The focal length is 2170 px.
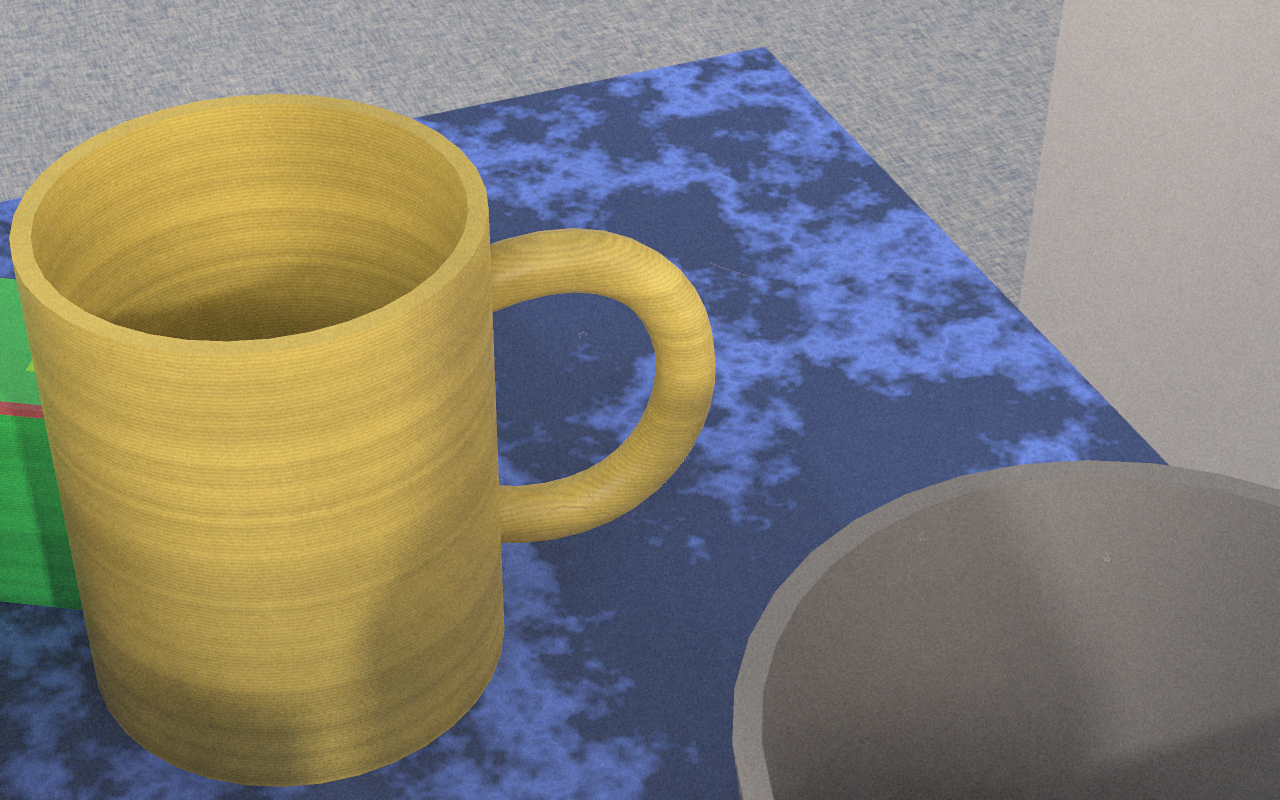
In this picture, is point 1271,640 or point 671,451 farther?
point 671,451

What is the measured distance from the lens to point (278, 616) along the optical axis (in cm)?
32.2

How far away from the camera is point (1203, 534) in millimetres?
256

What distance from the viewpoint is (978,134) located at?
1850 millimetres

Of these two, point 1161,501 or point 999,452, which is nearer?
point 1161,501

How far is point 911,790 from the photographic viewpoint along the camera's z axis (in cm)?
27.0

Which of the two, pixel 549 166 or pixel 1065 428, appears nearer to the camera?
pixel 1065 428

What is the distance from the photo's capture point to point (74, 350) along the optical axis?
11.81 inches

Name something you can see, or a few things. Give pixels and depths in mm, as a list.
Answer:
- mug [317,459]: 306 mm

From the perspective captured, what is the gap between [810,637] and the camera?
241 mm

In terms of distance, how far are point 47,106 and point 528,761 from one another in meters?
1.63

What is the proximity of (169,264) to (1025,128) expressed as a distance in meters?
1.57

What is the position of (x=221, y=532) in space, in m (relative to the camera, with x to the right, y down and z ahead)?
(-0.060, 0.019, 0.311)

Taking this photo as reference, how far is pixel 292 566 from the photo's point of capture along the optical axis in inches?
12.45

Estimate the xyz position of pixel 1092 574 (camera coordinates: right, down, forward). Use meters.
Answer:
(0.054, 0.021, 0.261)

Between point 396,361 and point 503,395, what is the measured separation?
122 millimetres

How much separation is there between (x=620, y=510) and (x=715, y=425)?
59mm

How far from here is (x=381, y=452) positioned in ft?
1.02
